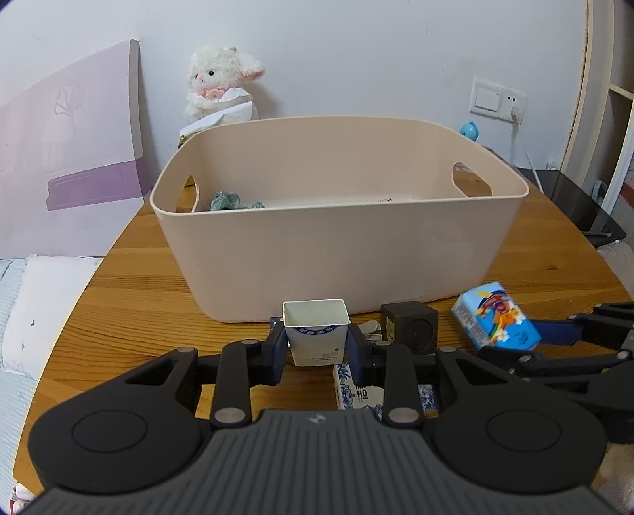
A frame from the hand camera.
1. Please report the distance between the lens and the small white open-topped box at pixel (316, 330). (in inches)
I'd say 5.3 in.
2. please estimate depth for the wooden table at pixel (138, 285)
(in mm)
Somewhere near 270 mm.
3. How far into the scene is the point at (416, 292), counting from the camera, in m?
Close to 0.230 m.
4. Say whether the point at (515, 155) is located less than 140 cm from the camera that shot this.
yes
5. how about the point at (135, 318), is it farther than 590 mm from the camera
no
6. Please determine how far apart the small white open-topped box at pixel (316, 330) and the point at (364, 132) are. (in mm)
It's about 270 mm.
